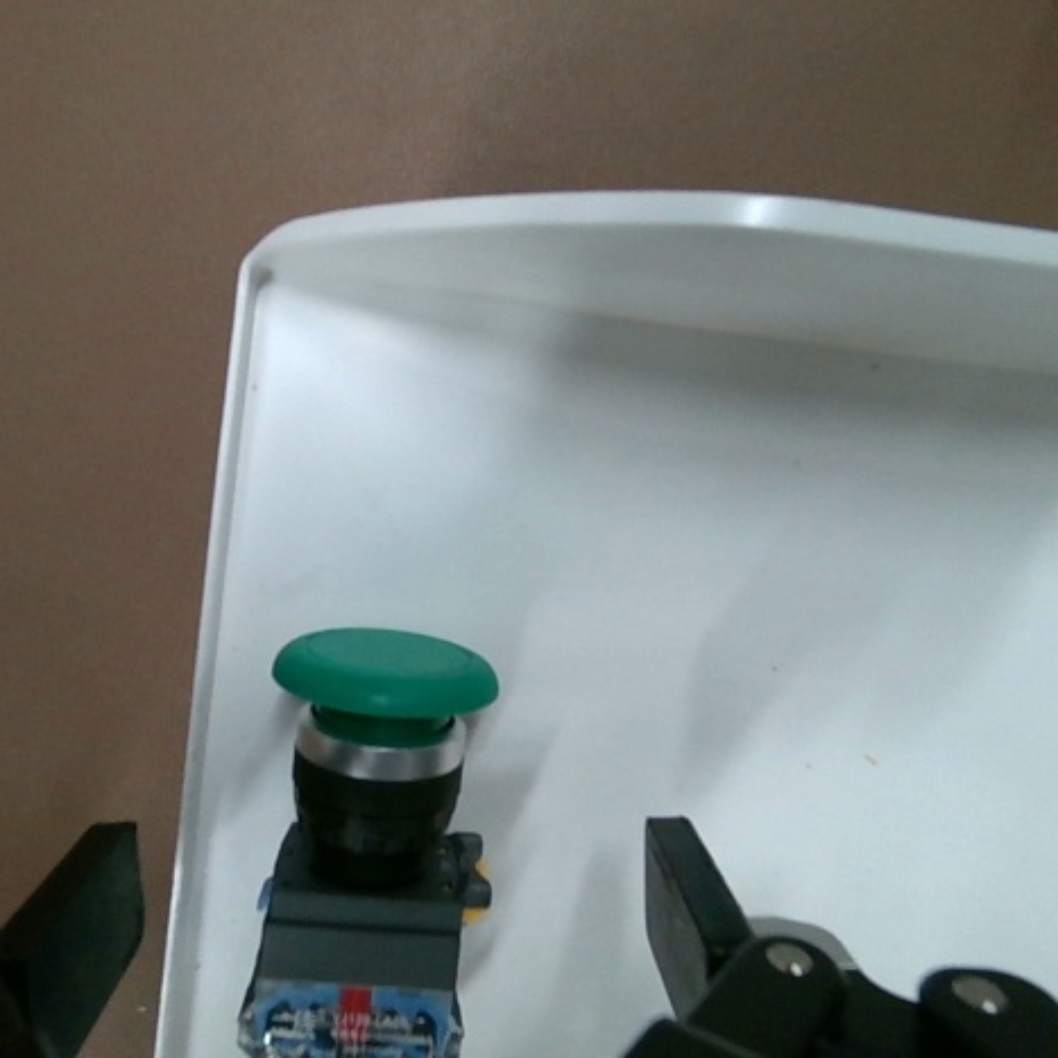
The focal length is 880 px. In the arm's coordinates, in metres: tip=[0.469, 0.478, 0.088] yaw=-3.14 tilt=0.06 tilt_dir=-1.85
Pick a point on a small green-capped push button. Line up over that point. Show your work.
Small green-capped push button: pixel (381, 685)
Spot straight below the gripper: (391, 836)
Gap right in the image ≈ 0.000 m
Gap up in the image ≈ 0.034 m
Image right, in the arm's axes = (cos(yaw), sin(yaw)) = (cos(-3.14), sin(-3.14)) = (-1.000, -0.002)
Image up, in the arm's axes = (-sin(yaw), cos(yaw)) = (0.002, -1.000)
Move = gap right × image right + gap up × image up = 0.000 × (-1.000, -0.002) + 0.034 × (0.002, -1.000) = (0.000, -0.034) m
New position = tip + move = (0.469, 0.478) + (0.000, -0.034) = (0.469, 0.444) m
Length of the move = √(0.000² + (-0.034)²) = 0.034 m
Already lined up (within 0.02 m)? 0.034 ≥ 0.02, so no
